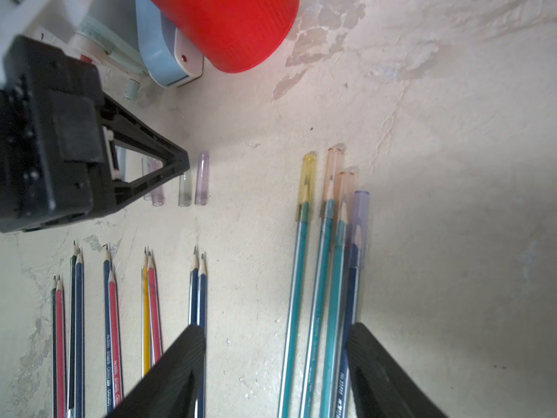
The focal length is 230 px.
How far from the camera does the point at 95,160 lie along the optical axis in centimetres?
10.4

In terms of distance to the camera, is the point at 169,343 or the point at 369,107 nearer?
the point at 369,107

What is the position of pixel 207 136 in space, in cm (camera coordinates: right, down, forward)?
(-7.1, -6.7, 23.2)

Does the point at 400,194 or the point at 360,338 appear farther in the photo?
the point at 400,194

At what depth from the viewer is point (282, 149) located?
196 mm

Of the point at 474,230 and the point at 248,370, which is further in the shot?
the point at 248,370

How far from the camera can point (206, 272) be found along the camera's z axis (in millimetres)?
206

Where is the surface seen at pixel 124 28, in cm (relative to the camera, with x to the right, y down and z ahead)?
(-15.1, -16.5, 22.7)

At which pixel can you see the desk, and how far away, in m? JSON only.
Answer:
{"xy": [451, 217], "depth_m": 0.142}

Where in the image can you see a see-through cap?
(307, 180)

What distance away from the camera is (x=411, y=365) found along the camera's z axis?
0.138 m

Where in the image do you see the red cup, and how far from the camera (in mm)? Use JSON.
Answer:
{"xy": [234, 32], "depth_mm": 193}

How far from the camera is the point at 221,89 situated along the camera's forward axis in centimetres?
23.4

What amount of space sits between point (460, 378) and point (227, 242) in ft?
0.560

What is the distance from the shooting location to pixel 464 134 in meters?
0.146

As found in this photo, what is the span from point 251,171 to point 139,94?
7.97 inches

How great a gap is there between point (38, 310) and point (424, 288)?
44.7 cm

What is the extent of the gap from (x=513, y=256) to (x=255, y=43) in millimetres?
229

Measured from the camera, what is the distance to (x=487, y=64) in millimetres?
148

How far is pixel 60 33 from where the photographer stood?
0.135 m
